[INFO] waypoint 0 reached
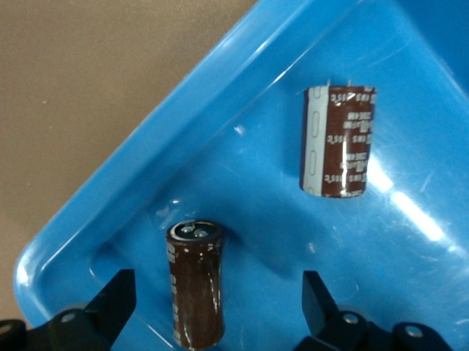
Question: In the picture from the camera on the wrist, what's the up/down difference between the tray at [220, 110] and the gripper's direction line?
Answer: 3.8 in up

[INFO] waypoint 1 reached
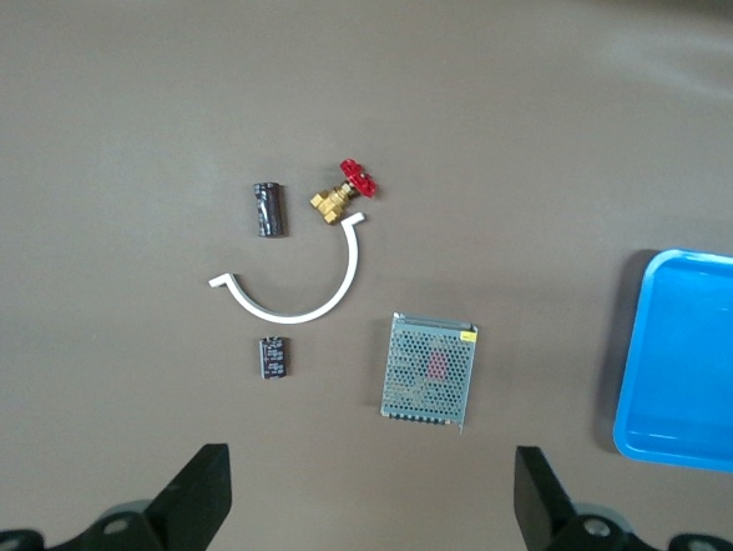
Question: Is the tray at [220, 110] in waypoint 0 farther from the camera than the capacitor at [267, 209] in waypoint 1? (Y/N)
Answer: N

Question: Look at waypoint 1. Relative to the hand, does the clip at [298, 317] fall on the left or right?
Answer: Left

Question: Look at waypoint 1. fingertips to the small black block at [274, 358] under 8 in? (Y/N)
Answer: N

